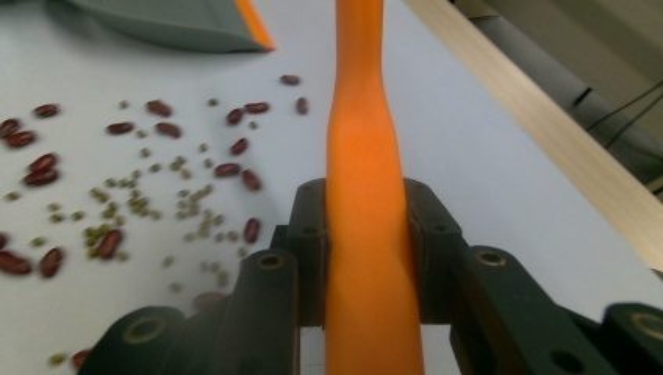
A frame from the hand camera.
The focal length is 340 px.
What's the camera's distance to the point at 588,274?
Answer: about 21.1 centimeters
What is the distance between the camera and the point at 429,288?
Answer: about 7.6 centimeters
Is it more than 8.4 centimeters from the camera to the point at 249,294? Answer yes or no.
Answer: no
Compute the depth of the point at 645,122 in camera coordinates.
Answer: about 102.2 centimeters
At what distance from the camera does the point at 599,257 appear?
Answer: about 22.0 centimeters
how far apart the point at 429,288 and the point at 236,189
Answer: about 14.6 centimeters
